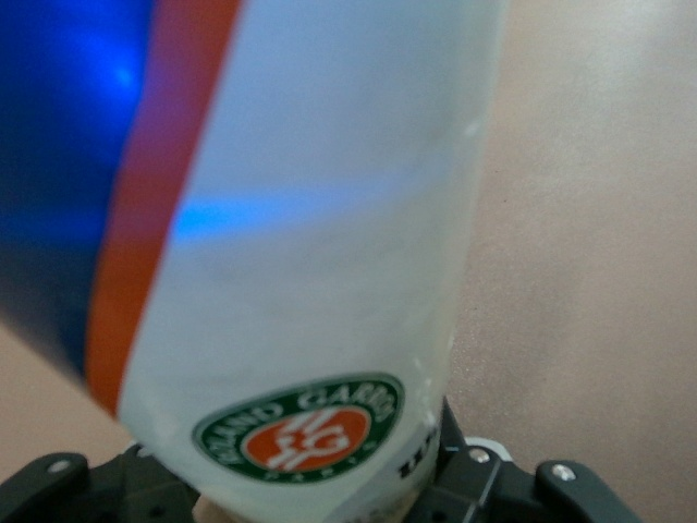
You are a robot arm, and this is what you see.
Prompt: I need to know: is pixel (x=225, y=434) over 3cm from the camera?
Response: Yes.

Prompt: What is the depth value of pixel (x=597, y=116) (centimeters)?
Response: 33.2cm.

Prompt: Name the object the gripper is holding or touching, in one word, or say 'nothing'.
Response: Can

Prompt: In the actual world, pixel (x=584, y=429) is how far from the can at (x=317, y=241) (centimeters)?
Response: 16.7cm.

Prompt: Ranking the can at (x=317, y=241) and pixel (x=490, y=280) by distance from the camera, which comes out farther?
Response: Pixel (x=490, y=280).

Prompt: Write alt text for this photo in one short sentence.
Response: Close-up of a white, blue and orange can with a green oval logo between black gripper fingers, against a plain beige surface.

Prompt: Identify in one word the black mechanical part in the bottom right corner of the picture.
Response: Gripper

